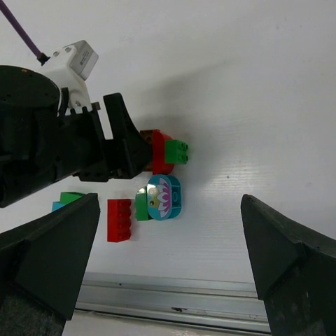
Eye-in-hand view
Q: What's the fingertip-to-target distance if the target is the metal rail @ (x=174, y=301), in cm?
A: 30.5 centimeters
